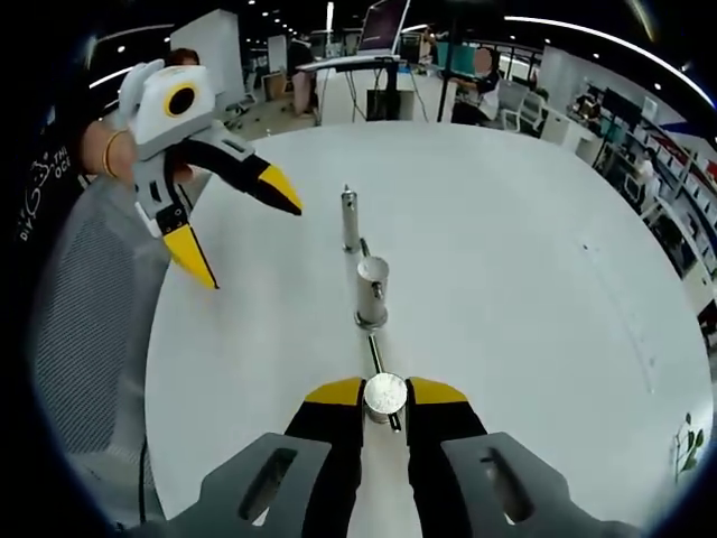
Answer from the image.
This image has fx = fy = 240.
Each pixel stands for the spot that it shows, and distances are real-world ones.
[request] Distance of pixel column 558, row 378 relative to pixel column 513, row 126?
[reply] roughly 2403 mm
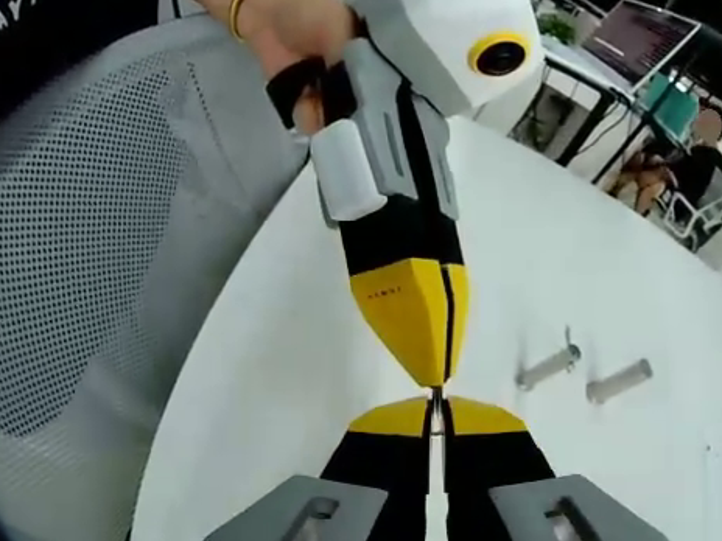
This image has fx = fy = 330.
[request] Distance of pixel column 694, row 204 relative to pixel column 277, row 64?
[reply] roughly 2507 mm
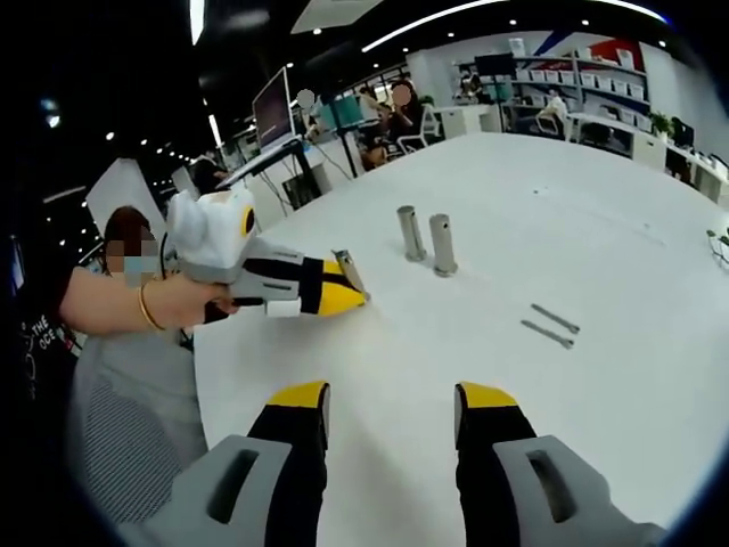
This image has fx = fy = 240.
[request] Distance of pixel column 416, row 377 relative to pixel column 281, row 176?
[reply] roughly 2058 mm
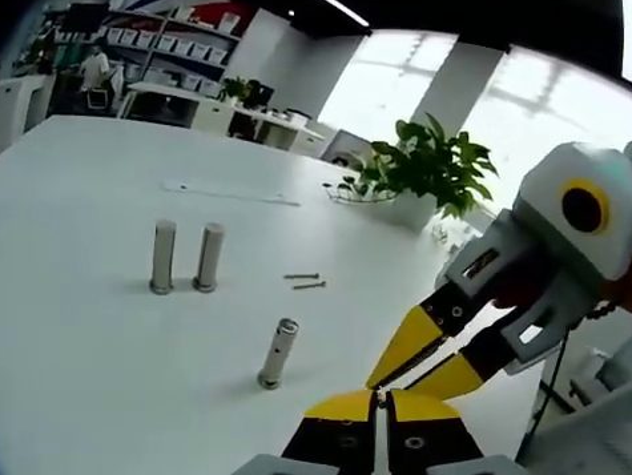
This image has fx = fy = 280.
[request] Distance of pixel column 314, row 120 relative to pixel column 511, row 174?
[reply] roughly 3246 mm
